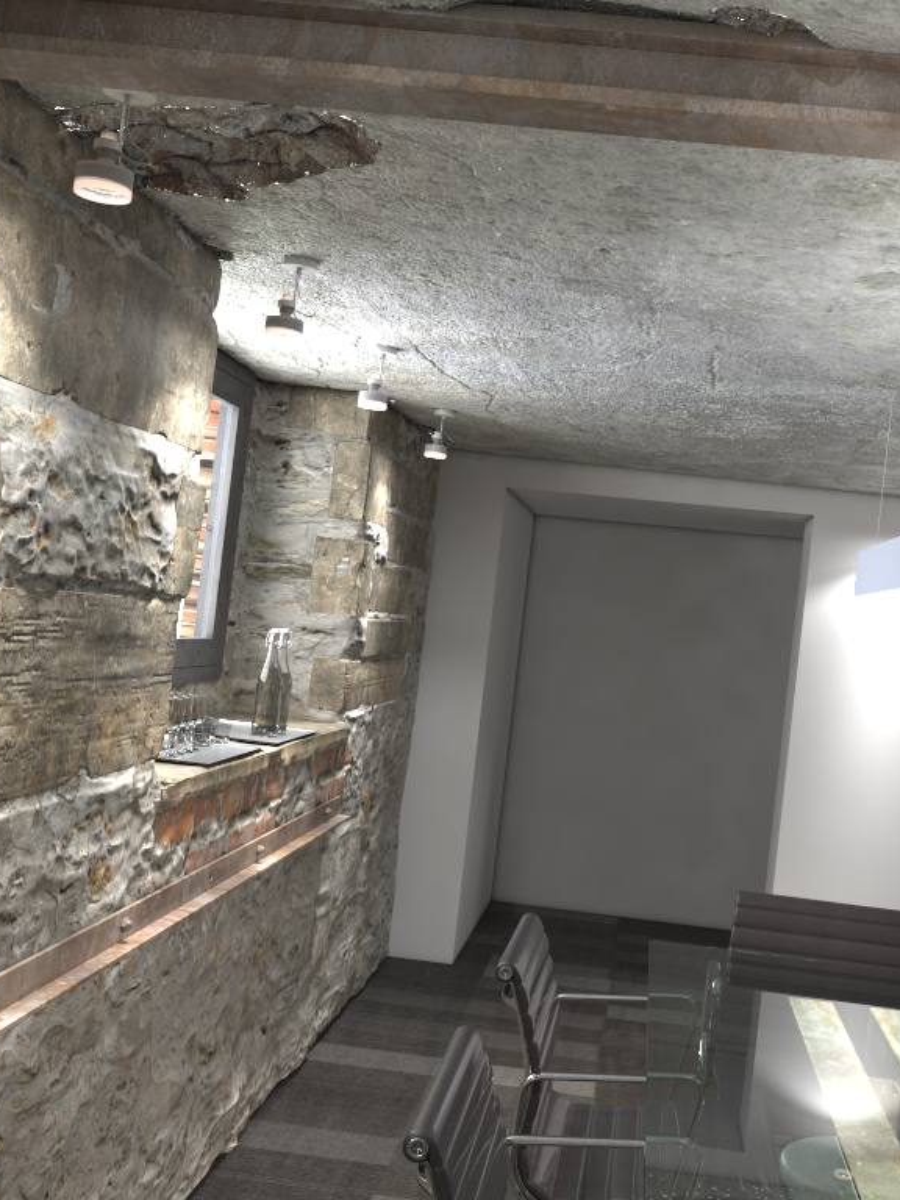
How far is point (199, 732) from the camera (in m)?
3.402
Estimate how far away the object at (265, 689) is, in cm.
384.5
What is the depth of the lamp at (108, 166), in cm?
187.8
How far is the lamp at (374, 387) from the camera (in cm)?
365.5
